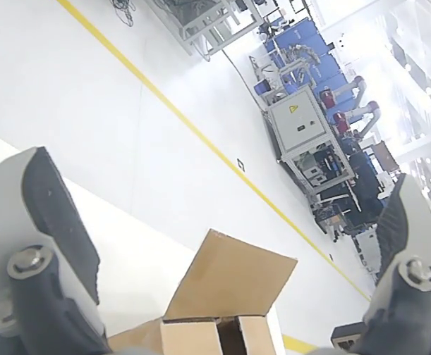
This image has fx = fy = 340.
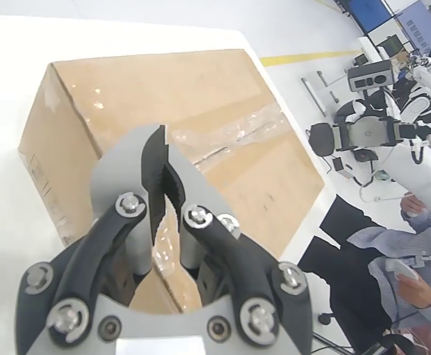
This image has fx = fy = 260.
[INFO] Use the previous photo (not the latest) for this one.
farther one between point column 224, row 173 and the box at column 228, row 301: point column 224, row 173
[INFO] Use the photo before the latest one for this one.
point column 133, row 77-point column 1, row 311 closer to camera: point column 1, row 311
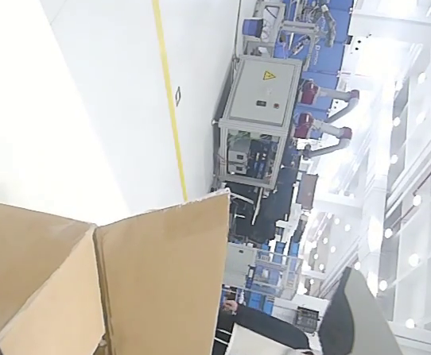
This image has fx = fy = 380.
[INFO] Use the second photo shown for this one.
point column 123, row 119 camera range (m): 0.2
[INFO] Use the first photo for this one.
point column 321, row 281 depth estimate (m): 4.2
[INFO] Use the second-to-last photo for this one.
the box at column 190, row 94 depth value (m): 0.3
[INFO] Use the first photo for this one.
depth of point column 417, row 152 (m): 7.0
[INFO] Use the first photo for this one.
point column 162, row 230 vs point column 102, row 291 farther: point column 162, row 230
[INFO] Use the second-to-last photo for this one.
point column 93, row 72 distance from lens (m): 0.2
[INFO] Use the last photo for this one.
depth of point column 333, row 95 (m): 5.4
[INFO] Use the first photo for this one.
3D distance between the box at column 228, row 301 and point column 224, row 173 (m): 2.5
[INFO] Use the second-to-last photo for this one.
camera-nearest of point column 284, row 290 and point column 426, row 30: point column 284, row 290
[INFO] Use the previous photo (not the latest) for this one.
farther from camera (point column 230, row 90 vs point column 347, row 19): point column 347, row 19
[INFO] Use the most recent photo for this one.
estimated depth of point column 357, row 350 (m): 0.1
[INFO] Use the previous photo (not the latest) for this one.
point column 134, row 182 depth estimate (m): 0.1
